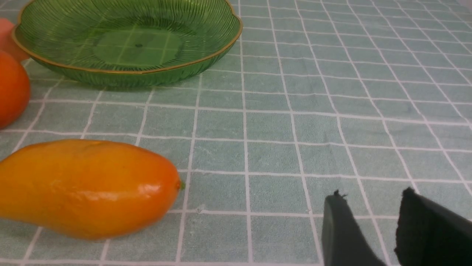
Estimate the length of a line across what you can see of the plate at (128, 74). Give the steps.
Real size ≈ 21.5 cm
Edge pixels: (16, 43), (234, 43)
Size in pixels = 234 - 16 = 218 px
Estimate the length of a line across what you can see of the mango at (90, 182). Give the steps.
Real size ≈ 6.4 cm
Edge pixels: (87, 239), (93, 140)
Size in pixels = √((93 - 87)² + (239 - 140)²) = 99 px
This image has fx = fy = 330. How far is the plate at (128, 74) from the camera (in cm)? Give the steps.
Depth = focal length × real size / size in pixels = 330 × 21.5 / 218 = 32.5 cm
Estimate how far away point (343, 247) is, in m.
0.083
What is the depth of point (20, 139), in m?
0.285
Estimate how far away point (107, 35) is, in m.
0.422
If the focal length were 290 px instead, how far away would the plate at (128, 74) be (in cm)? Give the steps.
Depth = focal length × real size / size in pixels = 290 × 21.5 / 218 = 28.6 cm
